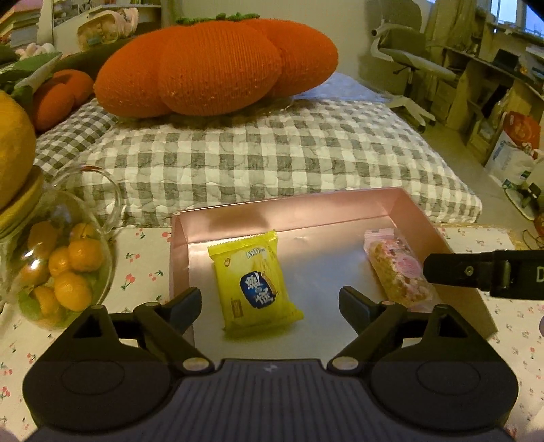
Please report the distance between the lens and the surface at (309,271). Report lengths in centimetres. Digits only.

23.4

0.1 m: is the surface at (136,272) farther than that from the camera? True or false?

True

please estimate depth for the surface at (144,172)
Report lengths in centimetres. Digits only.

24.1

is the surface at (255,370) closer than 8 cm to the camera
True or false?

True

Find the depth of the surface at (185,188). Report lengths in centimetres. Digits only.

25.0

